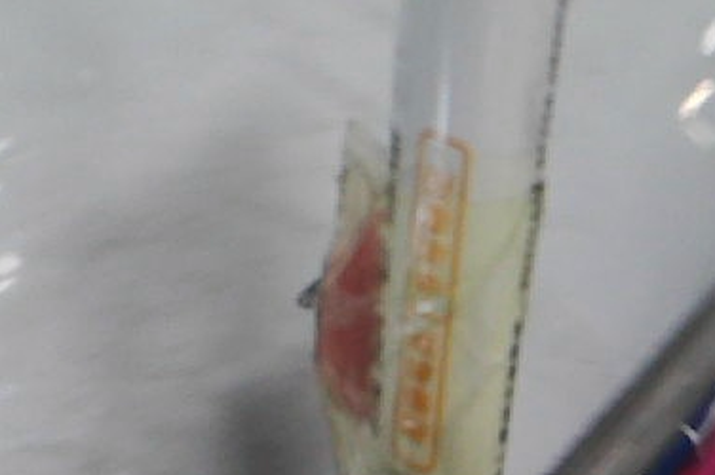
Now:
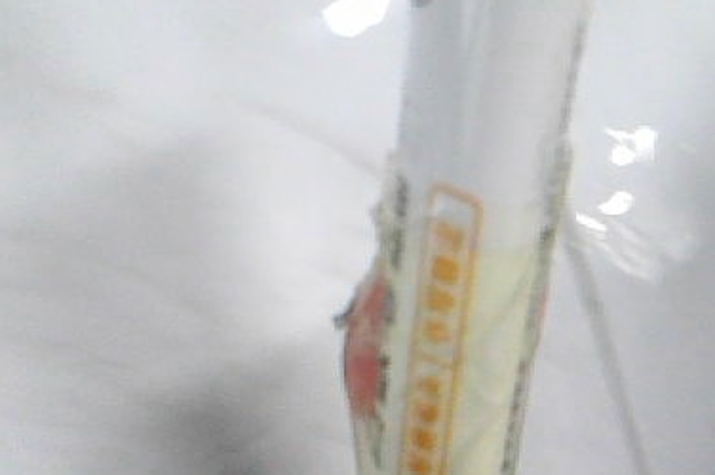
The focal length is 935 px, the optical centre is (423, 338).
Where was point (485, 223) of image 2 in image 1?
moved
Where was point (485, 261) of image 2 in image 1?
moved
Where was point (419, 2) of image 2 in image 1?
moved
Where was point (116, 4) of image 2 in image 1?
out of view
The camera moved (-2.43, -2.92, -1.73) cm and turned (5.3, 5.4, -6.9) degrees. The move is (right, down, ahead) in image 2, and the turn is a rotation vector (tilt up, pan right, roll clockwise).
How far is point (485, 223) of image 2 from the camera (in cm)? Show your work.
Same point in image 1: it moved, so can't triangulate
Depth by eye: about 9.7 cm
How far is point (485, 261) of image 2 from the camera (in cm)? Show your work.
Same point in image 1: it moved, so can't triangulate
Depth by eye: about 9.9 cm
